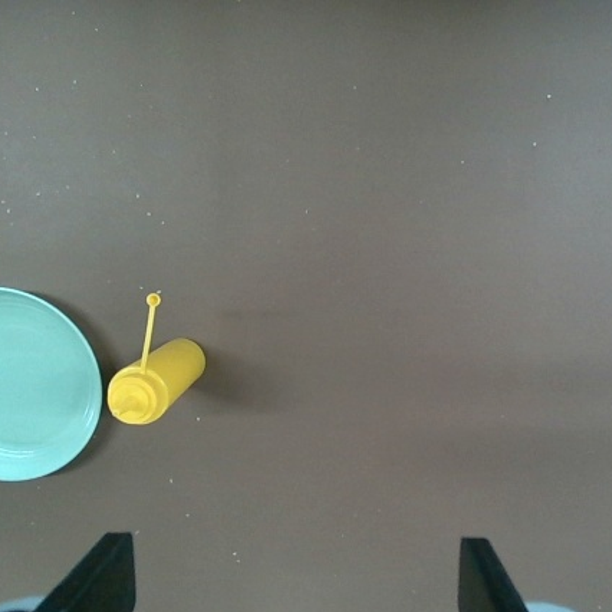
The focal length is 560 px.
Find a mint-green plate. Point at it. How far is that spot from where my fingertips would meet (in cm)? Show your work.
Where the fingertips would meet: at (301, 549), depth ≈ 16.4 cm
Mint-green plate: at (0, 381), depth ≈ 56.8 cm
Forward = object depth - fingertip depth = 56.8 - 16.4 = 40.4 cm
Right of the fingertips ≈ -33.7 cm
Down from the fingertips ≈ -2.5 cm
Straight-line distance = √(forward² + right² + down²) = √(40.4² + (-33.7)² + (-2.5)²) = 52.7 cm
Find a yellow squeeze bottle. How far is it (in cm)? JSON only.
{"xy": [144, 388], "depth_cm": 42.9}
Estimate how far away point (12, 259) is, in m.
0.55
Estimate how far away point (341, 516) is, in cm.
60.5
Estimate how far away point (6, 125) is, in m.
0.53
